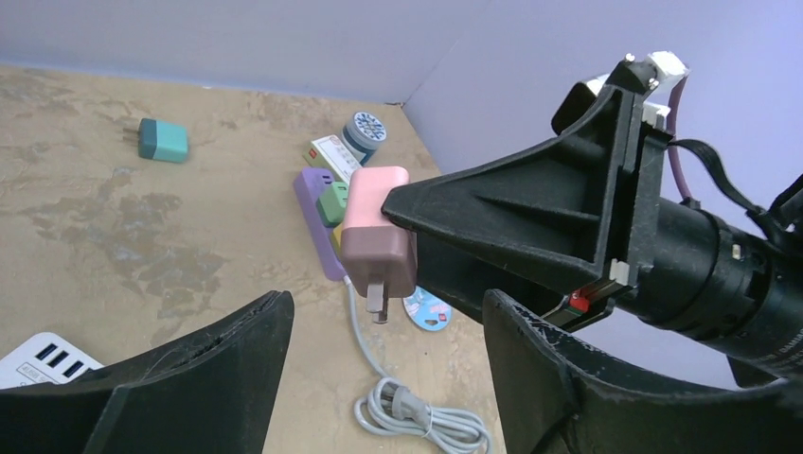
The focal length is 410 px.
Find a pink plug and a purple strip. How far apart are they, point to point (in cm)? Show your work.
Pink plug: pixel (377, 245), depth: about 15.1 cm
Purple strip: pixel (311, 183), depth: about 54.5 cm
Offset across the image: about 13.6 cm
Depth offset = 54.5 - 15.1 = 39.4 cm
Total distance = sqrt(offset across the image^2 + depth offset^2) = sqrt(13.6^2 + 39.4^2) = 41.7 cm
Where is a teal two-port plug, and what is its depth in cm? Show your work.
Location: (163, 136)
Edges: (160, 160), (166, 122)
Size in the image = sqrt((166 - 160)^2 + (160 - 122)^2) = 38 px
Real size: about 4.5 cm
Depth = focal length * real size / size in the image = 410 * 4.5 / 38 = 48.6 cm
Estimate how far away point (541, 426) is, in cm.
8.6
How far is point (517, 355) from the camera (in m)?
0.102
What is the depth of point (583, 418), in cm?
6.6
